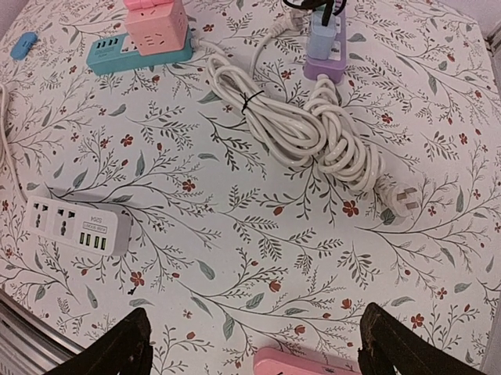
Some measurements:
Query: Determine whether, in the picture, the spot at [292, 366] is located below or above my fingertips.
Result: below
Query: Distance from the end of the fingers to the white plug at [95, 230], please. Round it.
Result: approximately 9 inches
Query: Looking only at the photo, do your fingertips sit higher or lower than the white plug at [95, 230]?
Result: lower
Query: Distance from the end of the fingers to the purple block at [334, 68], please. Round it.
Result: approximately 11 inches
